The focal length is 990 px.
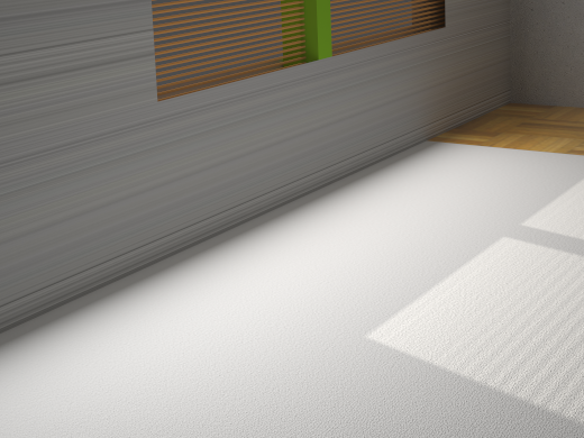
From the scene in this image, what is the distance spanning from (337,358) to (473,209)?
1.74 meters

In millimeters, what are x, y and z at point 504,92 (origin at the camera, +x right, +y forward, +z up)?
(1505, 7191, 903)

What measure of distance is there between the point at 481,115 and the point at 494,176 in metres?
1.65

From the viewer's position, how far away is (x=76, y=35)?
3.56 metres

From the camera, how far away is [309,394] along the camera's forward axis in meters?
3.00

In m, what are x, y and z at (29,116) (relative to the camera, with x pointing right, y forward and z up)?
(-0.92, 3.42, 0.36)

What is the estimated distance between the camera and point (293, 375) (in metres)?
3.12

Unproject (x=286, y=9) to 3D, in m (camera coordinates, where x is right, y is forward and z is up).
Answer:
(-0.02, 4.85, 1.03)

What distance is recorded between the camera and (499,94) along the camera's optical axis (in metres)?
7.11

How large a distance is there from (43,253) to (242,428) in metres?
1.16

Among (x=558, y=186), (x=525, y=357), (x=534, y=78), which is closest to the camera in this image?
(x=525, y=357)

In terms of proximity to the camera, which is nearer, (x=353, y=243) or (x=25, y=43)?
(x=25, y=43)

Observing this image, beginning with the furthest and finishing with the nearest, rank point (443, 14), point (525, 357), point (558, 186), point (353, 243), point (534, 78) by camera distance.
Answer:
1. point (534, 78)
2. point (443, 14)
3. point (558, 186)
4. point (353, 243)
5. point (525, 357)

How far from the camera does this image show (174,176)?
164 inches

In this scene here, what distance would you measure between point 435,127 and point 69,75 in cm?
321

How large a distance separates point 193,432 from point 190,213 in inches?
63.6

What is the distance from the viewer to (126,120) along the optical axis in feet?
12.6

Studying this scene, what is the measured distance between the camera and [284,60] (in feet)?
16.8

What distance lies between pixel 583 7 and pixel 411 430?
15.7 feet

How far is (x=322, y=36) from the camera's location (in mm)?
5022

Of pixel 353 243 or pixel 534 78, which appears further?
pixel 534 78

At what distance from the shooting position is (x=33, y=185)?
348cm

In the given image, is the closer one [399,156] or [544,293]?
[544,293]
